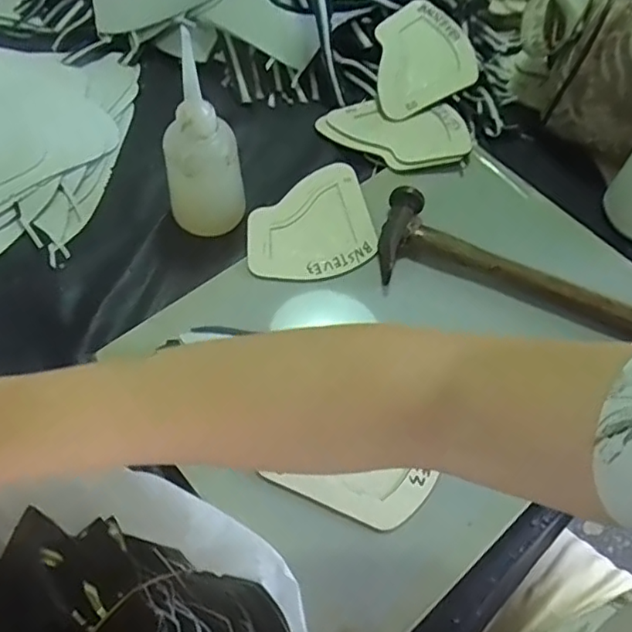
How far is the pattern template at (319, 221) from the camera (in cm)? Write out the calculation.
Opposite edges: (246, 236), (377, 236)
Actual size ≈ 11.5 cm
Size in pixels = 377 − 246 = 131 px
Focal length ≈ 600 px
Depth = focal length × actual size ÷ size in pixels = 600 × 11.5 ÷ 131 = 52.7 cm
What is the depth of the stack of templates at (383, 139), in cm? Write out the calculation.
Opposite edges: (316, 130), (471, 139)
Actual size ≈ 15.3 cm
Size in pixels = √((471 − 316)² + (139 − 130)²) = 155 px
Depth = focal length × actual size ÷ size in pixels = 600 × 15.3 ÷ 155 = 59.2 cm
